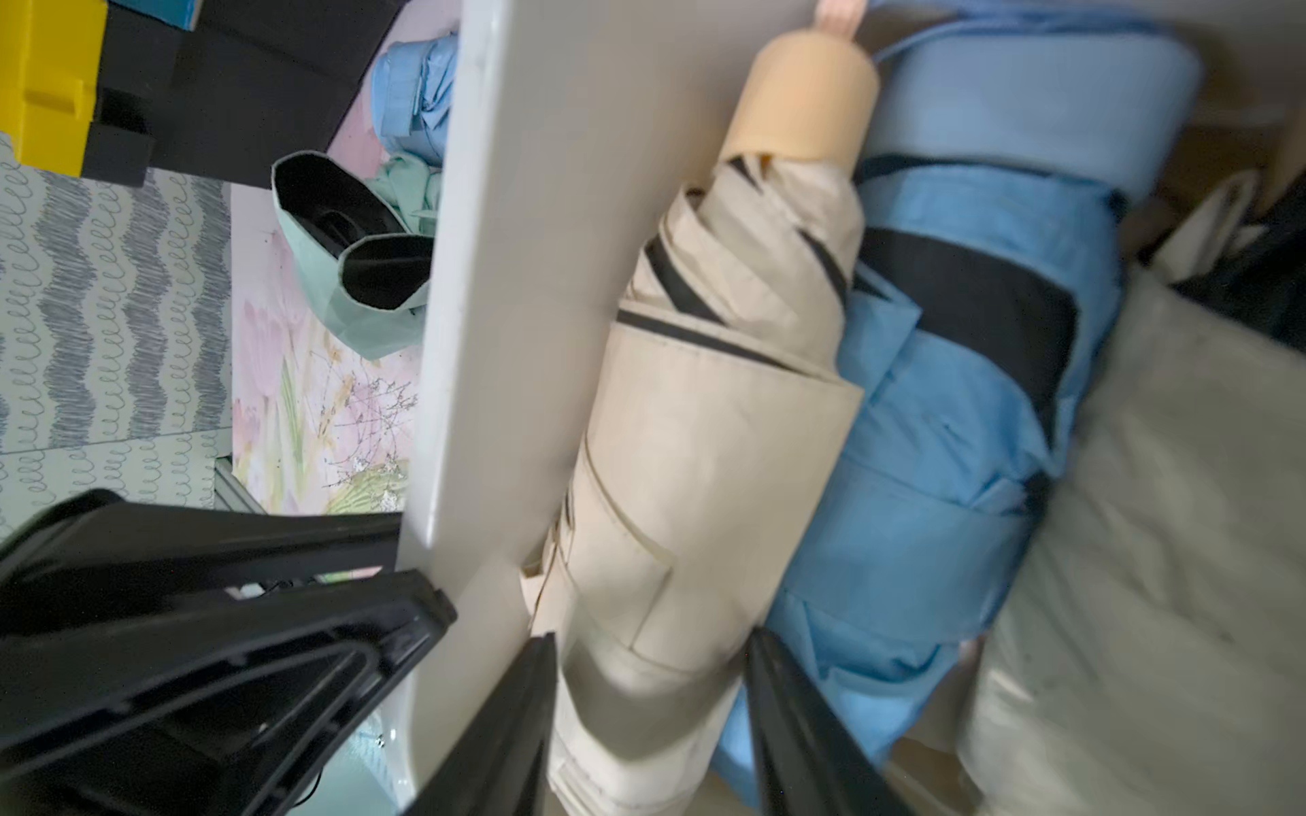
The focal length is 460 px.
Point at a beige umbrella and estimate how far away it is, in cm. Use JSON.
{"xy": [723, 403], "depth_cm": 8.2}
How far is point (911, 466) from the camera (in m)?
0.090
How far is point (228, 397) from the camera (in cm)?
60.2
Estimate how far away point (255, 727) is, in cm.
10.1
